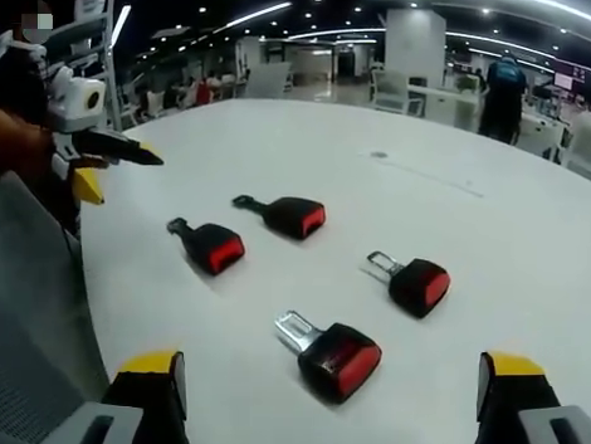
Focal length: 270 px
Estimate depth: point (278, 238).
345mm.

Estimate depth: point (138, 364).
81mm.

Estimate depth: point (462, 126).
2428mm.

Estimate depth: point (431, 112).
2597mm.

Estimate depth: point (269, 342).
213mm.

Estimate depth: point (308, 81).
5272mm.

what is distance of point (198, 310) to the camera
247mm.

